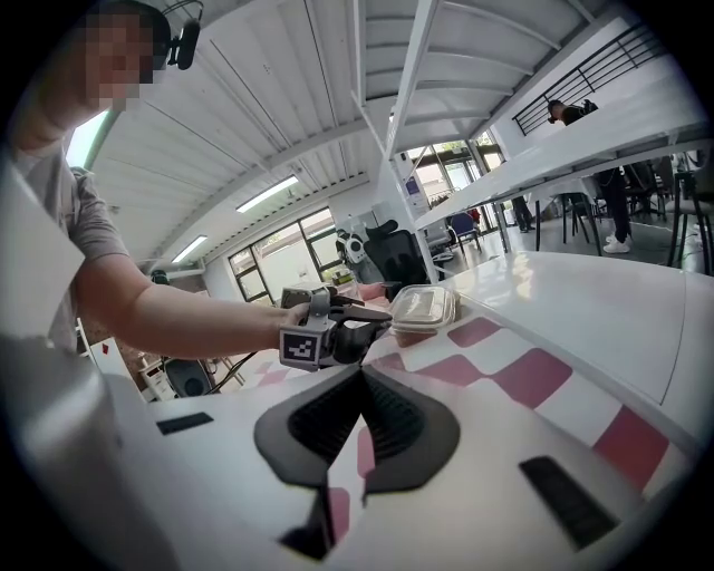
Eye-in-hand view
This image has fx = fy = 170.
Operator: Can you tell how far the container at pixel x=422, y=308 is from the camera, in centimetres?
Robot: 33.2 cm
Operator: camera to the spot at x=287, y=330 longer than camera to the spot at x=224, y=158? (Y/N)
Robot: N
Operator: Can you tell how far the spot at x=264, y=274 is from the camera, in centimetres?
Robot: 415.8 cm
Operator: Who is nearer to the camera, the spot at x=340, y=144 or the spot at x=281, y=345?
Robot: the spot at x=281, y=345
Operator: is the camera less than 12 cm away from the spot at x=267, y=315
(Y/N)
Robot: N
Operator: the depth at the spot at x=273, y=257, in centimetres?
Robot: 410.2 cm
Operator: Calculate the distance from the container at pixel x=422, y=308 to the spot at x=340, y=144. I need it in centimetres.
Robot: 323.6 cm
